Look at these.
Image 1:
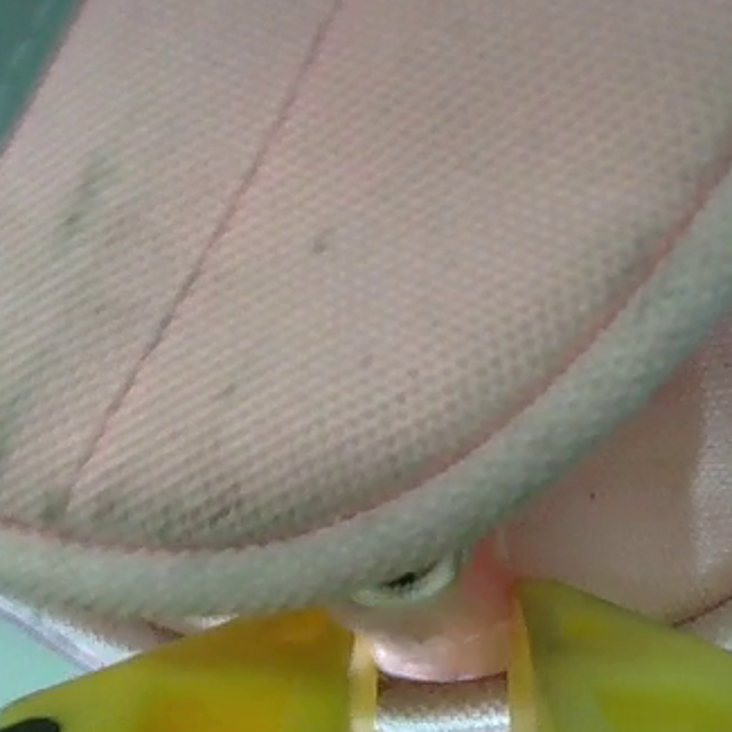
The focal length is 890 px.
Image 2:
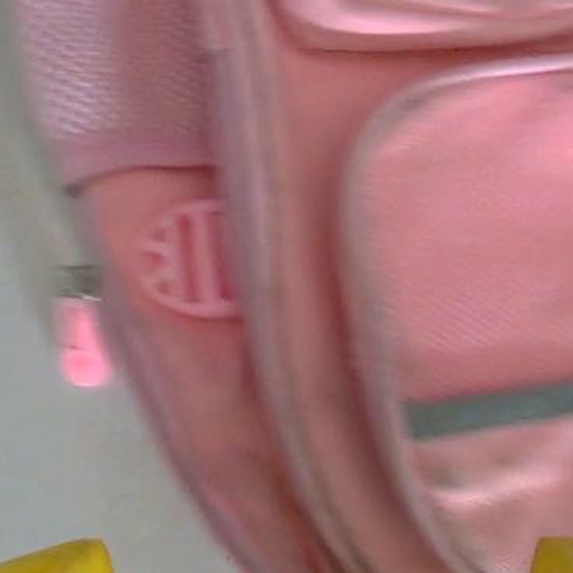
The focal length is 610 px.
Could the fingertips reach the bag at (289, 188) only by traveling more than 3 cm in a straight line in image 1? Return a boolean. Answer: true
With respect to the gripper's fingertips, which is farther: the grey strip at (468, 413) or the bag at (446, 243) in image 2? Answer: bag
